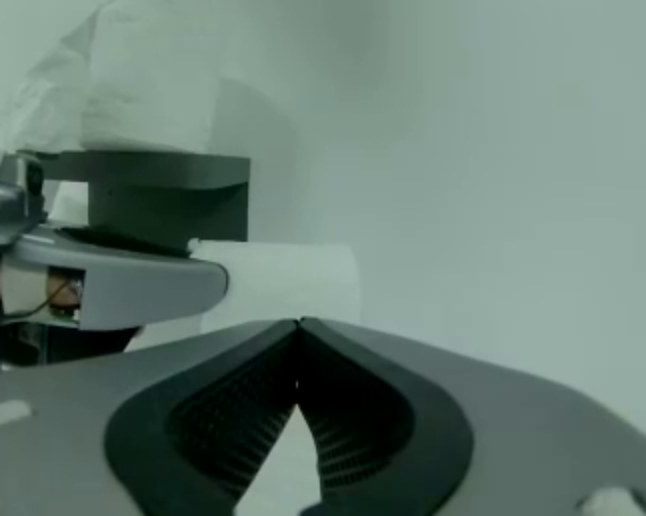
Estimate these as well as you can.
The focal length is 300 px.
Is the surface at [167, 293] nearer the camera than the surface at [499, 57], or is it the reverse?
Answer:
I'd say the surface at [167, 293].
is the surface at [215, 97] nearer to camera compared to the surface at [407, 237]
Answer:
yes
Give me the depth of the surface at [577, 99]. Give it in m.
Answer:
About 0.215 m from the camera.
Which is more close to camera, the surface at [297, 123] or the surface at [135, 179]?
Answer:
The surface at [135, 179] is nearer the lens.
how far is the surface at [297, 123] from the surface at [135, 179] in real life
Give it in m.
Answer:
Just about 0.136 m.
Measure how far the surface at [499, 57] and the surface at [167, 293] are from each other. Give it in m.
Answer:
Approximately 0.310 m.
